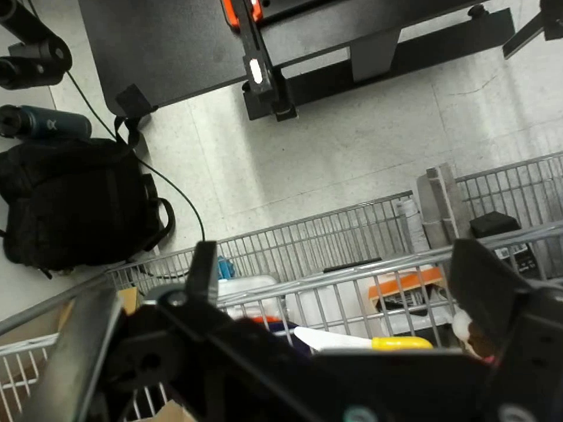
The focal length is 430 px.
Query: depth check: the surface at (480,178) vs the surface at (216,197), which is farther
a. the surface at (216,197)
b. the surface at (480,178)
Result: a.
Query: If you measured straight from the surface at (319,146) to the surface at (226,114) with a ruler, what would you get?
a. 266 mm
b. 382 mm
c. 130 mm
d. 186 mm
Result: a.
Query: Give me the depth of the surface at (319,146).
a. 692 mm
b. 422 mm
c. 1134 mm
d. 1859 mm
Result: c.
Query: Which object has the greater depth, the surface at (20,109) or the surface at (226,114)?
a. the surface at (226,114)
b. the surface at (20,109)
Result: a.
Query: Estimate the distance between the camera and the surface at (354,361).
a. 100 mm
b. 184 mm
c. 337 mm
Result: a.
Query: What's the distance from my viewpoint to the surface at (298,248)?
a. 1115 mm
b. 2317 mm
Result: a.
